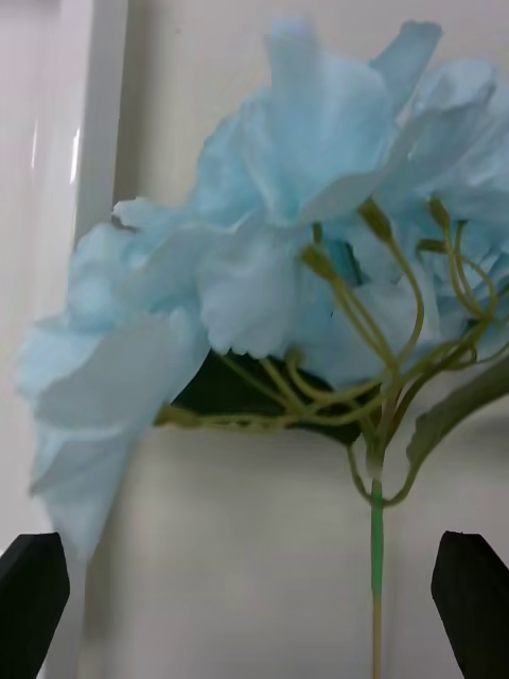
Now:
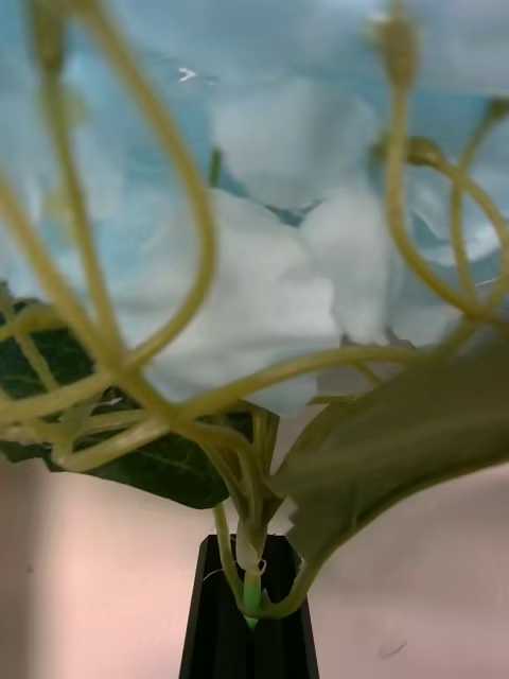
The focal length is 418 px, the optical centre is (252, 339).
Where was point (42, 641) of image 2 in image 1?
[122, 518]
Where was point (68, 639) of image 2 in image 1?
[142, 516]
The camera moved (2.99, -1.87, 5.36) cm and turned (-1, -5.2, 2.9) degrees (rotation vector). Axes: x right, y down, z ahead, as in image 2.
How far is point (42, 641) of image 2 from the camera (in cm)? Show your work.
In image 1: (122, 518)
Lens distortion: small
Without the rotation = (122, 518) rotated by (1, 5.2, -2.9) degrees = (172, 511)
Parallax in x = 172 - 42 = 130 px
Pixels from centre = 172 - 252 = -80 px
Depth = (focal length · move right - pixels from centre · move ahead) / parallax = (418 · 2.99 - (-80) · 5.36) / 130 = (1249.82 - (-428.8)) / 130 = 1678.62 / 130 = 12.9 cm
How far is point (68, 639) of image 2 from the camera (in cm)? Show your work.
In image 1: (142, 516)
Lens distortion: small
Without the rotation = (142, 516) rotated by (1, 5.2, -2.9) degrees = (191, 509)
Parallax in y = 509 - 639 = -130 px
Pixels from centre = 509 - 339 = 170 px
Depth = (focal length · move down - pixels from centre · move ahead) / parallax = (418 · (-1.87) - 170 · 5.36) / (-130) = (-781.66 - 911.2) / (-130) = -1692.86 / (-130) = 13.0 cm
